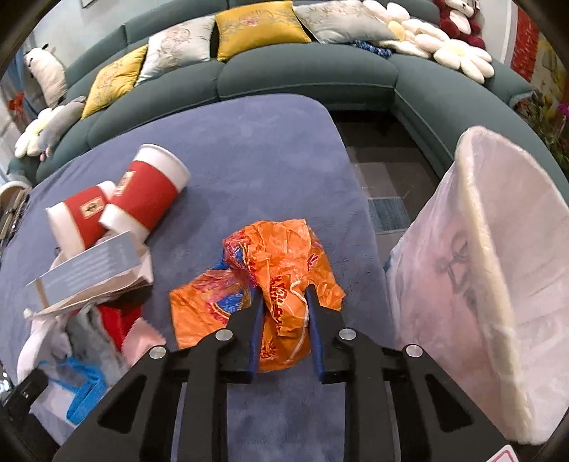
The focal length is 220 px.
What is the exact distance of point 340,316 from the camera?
3.62 inches

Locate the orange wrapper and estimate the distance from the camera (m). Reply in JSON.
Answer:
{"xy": [274, 269], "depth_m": 0.118}

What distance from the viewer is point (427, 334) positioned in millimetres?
105

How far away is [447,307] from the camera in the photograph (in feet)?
0.28

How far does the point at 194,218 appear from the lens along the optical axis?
7.78 inches

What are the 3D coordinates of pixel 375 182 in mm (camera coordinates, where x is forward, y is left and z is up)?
(788, -344, 218)

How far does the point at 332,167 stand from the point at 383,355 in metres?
0.19

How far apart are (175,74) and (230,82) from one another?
0.34 m

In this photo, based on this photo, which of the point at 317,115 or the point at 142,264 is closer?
the point at 142,264

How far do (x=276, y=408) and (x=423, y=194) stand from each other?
0.89 metres

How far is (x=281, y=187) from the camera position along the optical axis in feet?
0.68

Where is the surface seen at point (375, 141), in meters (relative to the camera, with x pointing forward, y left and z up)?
(0.918, -0.423, 0.466)

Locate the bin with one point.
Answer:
(498, 284)

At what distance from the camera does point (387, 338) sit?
13.1 centimetres

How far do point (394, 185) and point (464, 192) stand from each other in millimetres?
806

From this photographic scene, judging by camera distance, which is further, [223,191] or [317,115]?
[317,115]

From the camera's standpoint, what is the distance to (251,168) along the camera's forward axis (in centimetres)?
22.5

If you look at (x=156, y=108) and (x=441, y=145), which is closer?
(x=441, y=145)

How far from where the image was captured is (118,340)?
121 mm
